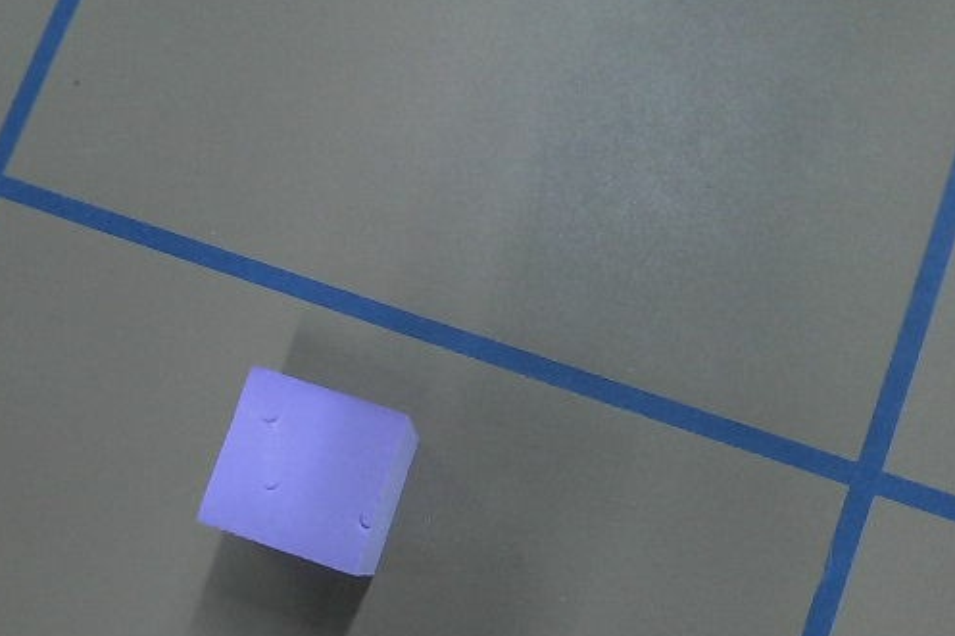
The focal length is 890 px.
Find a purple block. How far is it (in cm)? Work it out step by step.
Pixel: (314, 460)
Opposite edges: (284, 550), (336, 393)
Apparent size = sqrt((336 - 284)^2 + (550 - 393)^2) = 165 px
Physical size ≈ 5.9 cm
Depth = focal length * physical size / apparent size = 890 * 5.9 / 165 = 31.8 cm
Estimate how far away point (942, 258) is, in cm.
36.7
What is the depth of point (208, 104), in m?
0.402
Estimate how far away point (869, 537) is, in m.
0.356
